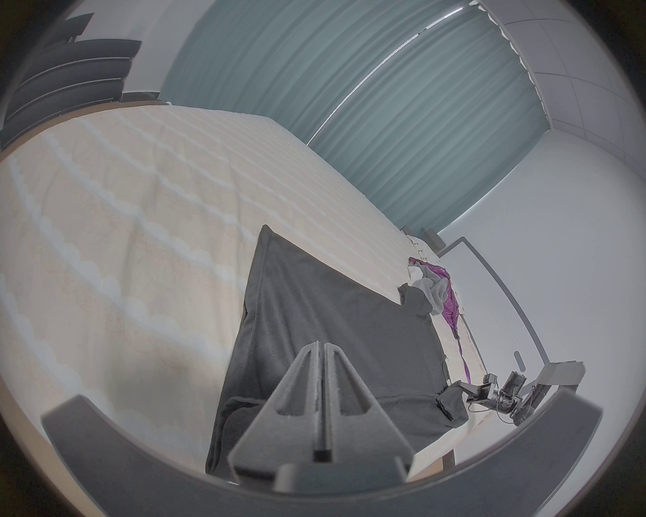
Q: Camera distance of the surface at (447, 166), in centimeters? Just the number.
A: 137.3
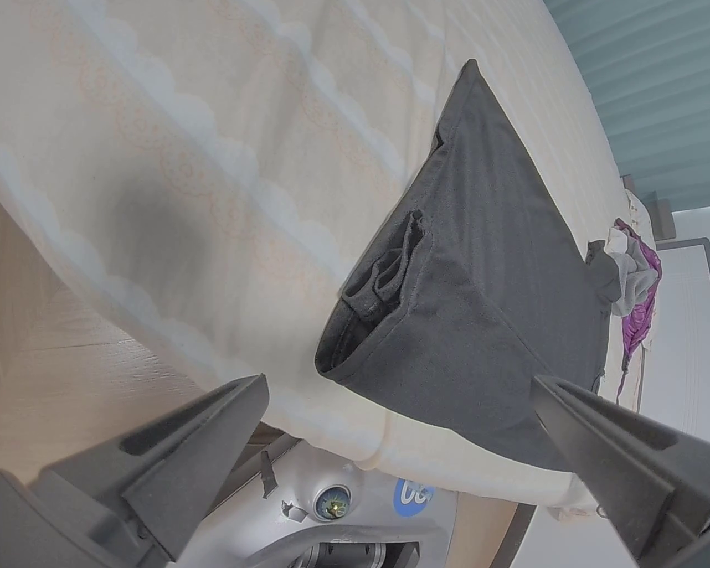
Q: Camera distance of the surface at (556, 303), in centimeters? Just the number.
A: 31.3
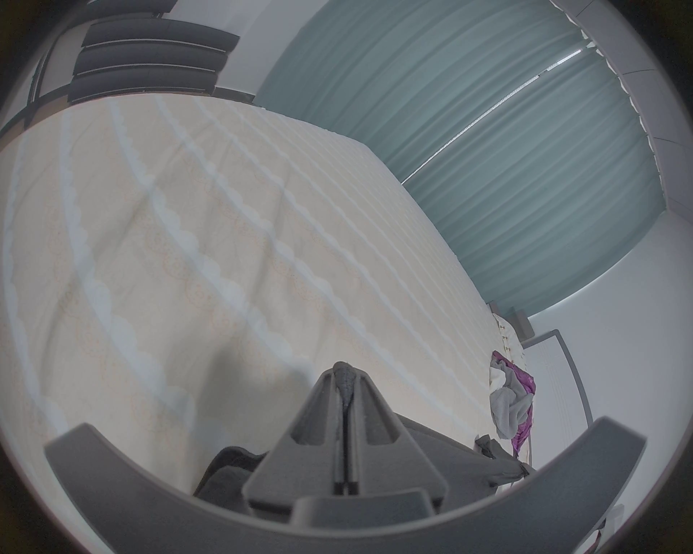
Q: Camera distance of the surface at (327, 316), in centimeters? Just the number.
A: 18.6
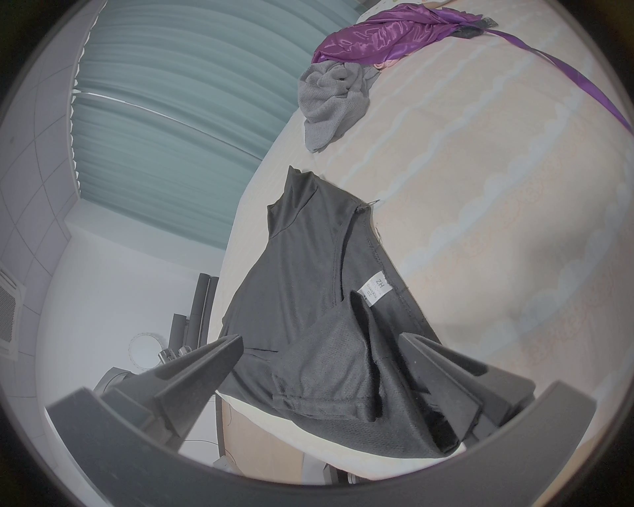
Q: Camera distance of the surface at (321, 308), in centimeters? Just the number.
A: 18.4
